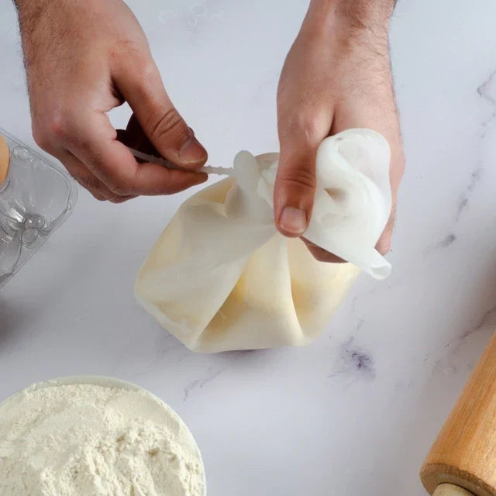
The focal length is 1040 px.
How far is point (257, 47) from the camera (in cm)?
77.1
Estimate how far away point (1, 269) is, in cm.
69.7
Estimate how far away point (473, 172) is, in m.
0.72
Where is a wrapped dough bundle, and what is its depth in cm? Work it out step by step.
Position in the image: (260, 264)
Edge pixels: (158, 320), (388, 176)
Apparent size = √((388 − 158)² + (320 − 176)²) = 271 px
Physical size ≈ 16.5 cm
Depth = focal length × physical size / apparent size = 1040 × 16.5 / 271 = 63.3 cm
